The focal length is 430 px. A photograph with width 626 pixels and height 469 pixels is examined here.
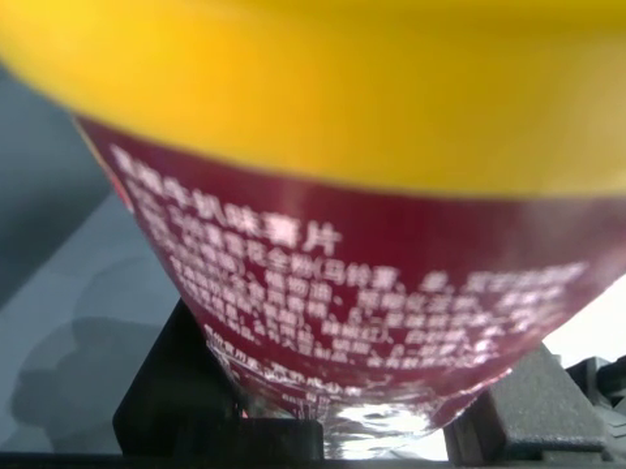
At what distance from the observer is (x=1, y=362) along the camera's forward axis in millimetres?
230

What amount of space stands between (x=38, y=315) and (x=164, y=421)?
228mm

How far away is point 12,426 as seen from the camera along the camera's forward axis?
213mm

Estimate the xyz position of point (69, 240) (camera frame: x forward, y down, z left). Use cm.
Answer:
(28.7, 0.4, 16.8)

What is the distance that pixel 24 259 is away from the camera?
26.9cm

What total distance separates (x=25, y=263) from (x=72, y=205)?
0.056 metres

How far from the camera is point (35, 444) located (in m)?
0.212

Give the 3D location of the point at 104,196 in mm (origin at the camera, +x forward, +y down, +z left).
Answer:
(318, -29, 158)

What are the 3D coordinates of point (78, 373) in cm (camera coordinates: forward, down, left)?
(23.8, 8.0, 13.5)

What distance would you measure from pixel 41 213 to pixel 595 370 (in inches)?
15.39

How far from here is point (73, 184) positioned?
1.043 feet

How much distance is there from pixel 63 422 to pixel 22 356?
0.153 ft

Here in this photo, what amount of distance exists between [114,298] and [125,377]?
2.09 inches

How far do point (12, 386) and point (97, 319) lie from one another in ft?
0.180

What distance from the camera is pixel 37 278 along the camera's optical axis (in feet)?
0.867

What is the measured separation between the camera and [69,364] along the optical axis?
23.9cm

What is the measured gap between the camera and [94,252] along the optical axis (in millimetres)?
287

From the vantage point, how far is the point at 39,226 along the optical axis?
0.287 m
